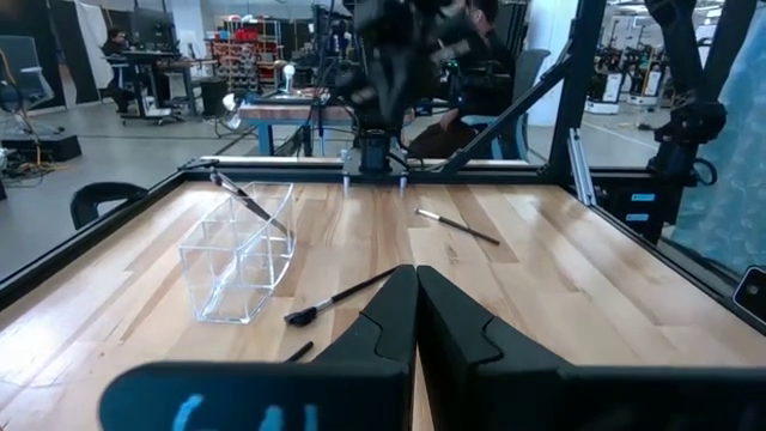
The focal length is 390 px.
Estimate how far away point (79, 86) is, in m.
4.040
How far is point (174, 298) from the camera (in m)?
0.390
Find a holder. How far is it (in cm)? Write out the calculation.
Position in the image: (248, 241)
Edges: (180, 253), (293, 253)
Size in the image = 293 - 180 = 113 px
True size ≈ 13.3 cm
Distance = focal length × true size / size in the image = 390 × 13.3 / 113 = 45.9 cm
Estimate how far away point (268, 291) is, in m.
0.404
